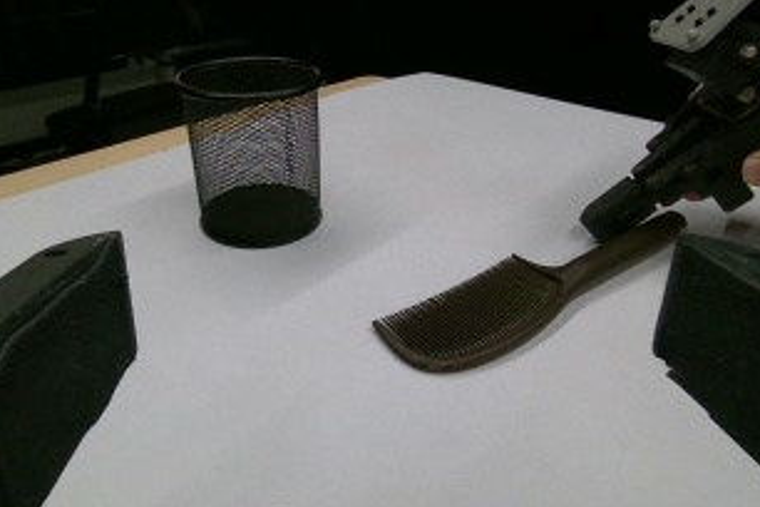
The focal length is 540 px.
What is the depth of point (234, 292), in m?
0.305
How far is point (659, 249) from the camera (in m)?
0.347
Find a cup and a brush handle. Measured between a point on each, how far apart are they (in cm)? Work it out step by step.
Cup: at (252, 145), depth ≈ 30.7 cm
Brush handle: at (637, 244), depth ≈ 33.0 cm
Difference across the image ≈ 23.8 cm
Depth difference = 33.0 - 30.7 = 2.3 cm
Straight-line distance = sqrt(difference across the image^2 + depth difference^2) = sqrt(23.8^2 + 2.3^2) = 23.9 cm
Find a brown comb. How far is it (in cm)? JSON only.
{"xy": [453, 331], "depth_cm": 27.3}
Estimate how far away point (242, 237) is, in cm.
34.1
